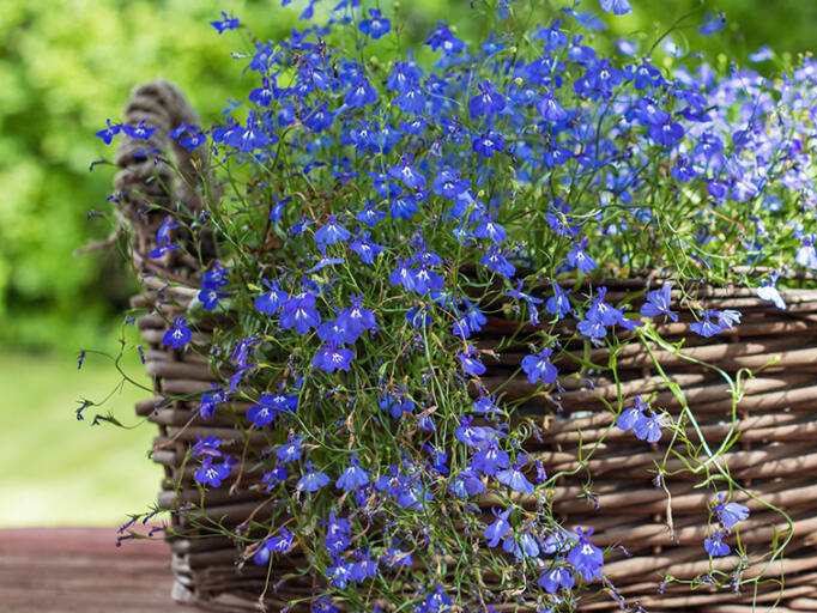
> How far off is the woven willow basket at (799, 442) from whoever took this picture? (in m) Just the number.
0.570
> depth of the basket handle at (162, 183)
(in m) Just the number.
0.570
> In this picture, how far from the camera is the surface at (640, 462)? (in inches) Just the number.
21.9
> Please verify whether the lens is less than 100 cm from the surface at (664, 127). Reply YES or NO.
YES.
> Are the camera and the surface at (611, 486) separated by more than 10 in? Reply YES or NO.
YES.
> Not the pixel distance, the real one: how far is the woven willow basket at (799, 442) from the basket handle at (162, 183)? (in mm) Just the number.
250
